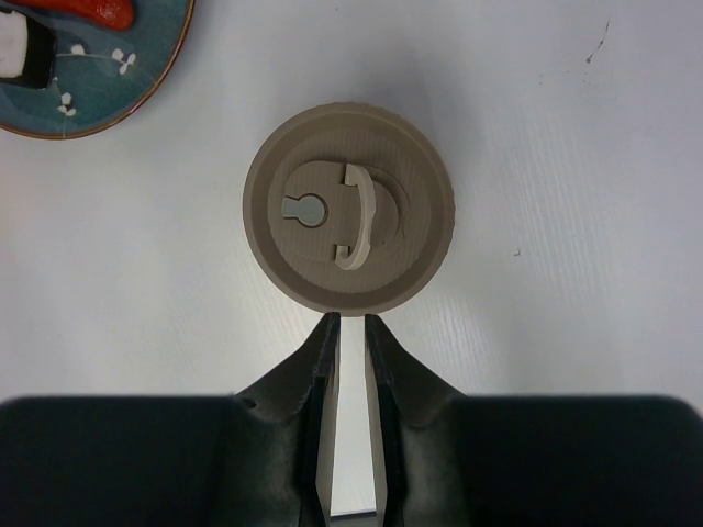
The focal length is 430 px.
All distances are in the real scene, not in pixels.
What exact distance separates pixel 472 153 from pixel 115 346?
0.31 metres

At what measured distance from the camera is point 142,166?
11.98 inches

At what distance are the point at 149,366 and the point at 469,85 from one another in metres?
0.32

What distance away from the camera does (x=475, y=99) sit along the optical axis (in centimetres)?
26.4

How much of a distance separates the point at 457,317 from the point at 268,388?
0.24 metres

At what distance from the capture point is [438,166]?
0.22 m

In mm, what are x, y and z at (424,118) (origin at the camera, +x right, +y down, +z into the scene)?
(43, -95, 271)

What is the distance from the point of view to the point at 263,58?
0.27m

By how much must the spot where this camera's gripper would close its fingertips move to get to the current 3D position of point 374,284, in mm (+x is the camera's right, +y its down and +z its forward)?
(12, -10, 94)

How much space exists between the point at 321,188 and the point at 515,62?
5.62 inches

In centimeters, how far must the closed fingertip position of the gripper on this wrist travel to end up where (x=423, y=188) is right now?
10.5

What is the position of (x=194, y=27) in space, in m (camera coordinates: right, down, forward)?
(-0.104, -0.155, 0.274)

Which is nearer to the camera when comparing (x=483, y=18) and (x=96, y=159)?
(x=483, y=18)

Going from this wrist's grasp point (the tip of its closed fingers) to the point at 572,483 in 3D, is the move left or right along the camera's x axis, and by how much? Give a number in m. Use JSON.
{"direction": "right", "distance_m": 0.017}

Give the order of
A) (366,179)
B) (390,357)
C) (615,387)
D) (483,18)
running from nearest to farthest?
1. (390,357)
2. (366,179)
3. (483,18)
4. (615,387)

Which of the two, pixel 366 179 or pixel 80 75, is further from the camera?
pixel 80 75

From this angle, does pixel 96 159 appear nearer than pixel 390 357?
No

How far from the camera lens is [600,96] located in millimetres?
254

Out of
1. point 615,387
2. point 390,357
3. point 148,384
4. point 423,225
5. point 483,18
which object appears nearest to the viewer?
point 390,357

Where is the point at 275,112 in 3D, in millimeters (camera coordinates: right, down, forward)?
(-53, -102, 282)

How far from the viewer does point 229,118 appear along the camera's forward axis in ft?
0.94

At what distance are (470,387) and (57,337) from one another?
13.21 inches

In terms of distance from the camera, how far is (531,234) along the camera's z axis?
11.05 inches

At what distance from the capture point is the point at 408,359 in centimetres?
10.1

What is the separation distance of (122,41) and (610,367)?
39.1 centimetres

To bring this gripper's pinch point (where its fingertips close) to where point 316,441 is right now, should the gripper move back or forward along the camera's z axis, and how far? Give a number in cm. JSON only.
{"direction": "back", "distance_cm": 7.4}

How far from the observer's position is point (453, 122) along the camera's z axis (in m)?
0.27
